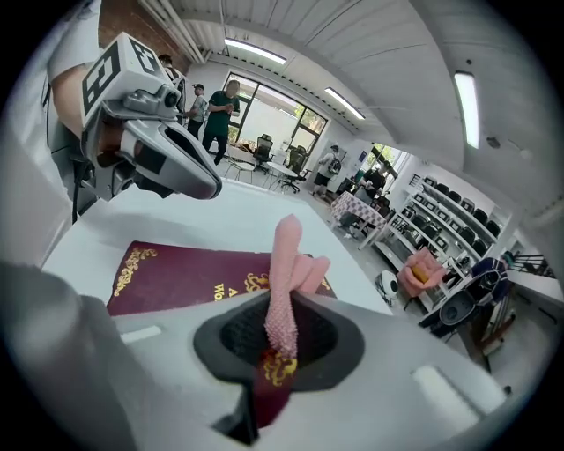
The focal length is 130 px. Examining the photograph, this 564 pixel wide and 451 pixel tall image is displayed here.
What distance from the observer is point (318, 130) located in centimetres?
424.2

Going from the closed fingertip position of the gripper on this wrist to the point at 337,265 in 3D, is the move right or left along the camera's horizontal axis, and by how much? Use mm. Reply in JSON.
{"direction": "right", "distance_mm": 145}

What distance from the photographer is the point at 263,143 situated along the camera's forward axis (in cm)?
378.3

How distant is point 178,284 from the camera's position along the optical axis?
93 mm

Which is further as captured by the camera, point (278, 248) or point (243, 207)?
point (243, 207)

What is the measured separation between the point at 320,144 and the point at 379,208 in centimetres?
335.7

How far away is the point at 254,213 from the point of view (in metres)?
0.339

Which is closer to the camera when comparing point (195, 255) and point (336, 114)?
point (195, 255)

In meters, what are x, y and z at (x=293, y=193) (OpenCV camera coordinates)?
(0.298, -0.890, 3.753)

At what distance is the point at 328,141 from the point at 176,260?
5228mm

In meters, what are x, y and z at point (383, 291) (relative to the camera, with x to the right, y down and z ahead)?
(1.485, 0.984, 1.553)

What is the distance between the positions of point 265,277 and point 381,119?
13.983ft

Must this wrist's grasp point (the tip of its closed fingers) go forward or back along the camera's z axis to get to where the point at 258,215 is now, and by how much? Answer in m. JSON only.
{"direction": "forward", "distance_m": 0.235}

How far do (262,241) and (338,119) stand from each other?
18.234 ft

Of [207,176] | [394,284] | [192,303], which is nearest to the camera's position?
[192,303]

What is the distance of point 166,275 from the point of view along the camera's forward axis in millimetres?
92

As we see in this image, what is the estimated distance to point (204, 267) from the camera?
0.384ft

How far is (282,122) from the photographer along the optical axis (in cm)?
389.9

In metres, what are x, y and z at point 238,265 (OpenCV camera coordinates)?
(-0.048, 0.045, 0.136)

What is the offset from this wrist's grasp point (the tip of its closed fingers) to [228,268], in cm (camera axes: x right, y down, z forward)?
(-4.9, -0.7, 2.2)

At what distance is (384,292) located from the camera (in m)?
1.533

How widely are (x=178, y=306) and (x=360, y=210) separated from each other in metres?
2.583

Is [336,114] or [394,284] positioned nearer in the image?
[394,284]

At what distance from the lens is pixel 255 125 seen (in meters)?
3.783

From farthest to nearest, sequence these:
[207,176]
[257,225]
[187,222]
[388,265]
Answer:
[388,265] → [257,225] → [187,222] → [207,176]

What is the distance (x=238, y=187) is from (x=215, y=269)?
0.343m

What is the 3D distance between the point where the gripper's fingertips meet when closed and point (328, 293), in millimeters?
95
